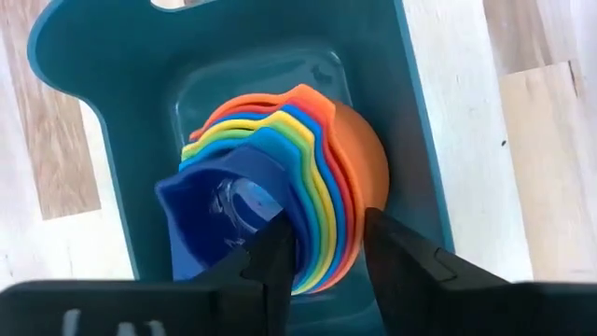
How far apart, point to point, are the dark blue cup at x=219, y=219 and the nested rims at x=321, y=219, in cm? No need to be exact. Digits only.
4
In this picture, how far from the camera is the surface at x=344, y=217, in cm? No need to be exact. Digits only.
10
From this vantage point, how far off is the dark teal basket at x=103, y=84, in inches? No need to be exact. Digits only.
6
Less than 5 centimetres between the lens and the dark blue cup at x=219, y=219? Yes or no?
No.
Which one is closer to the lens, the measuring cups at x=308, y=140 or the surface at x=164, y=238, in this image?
measuring cups at x=308, y=140
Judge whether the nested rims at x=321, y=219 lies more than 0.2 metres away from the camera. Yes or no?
No.
